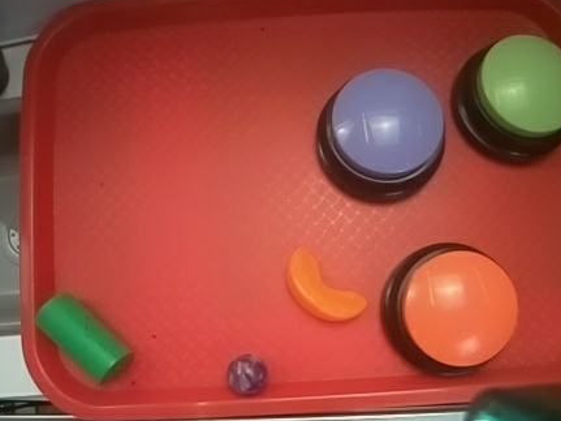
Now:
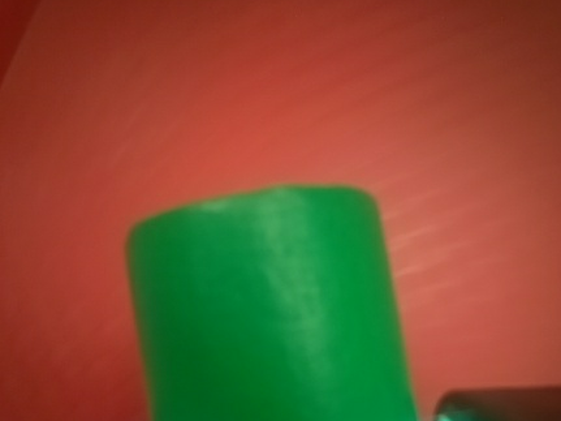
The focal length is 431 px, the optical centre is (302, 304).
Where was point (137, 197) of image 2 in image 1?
[137, 213]
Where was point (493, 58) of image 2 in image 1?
[261, 100]
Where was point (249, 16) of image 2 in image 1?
[154, 124]
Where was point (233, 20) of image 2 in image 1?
[149, 128]
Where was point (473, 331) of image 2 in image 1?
[287, 217]
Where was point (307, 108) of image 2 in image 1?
[191, 153]
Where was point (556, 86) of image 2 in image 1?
[293, 100]
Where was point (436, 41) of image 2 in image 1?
[234, 103]
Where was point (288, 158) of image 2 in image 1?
[190, 176]
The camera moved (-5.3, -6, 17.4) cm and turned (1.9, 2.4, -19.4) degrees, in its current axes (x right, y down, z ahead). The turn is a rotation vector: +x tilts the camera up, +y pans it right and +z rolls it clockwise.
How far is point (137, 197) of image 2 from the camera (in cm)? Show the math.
Match in image 1: (137, 213)
Lens distortion: small
Corrected for the turn = (137, 213) rotated by (-1.9, -2.4, 19.4) degrees = (156, 173)
Parallax in y = 173 - 197 = -24 px
Pixels from centre = 173 - 304 = -131 px
Depth = (focal length * move down - pixels from centre * move ahead) / parallax = (431 * (-6) - (-131) * 17.4) / (-24) = (-2586 - (-2279.4)) / (-24) = -306.6 / (-24) = 12.8 cm
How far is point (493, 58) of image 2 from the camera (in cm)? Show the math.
Match in image 1: (261, 100)
Lens distortion: too large to triangulate
Depth by eye: about 13.1 cm
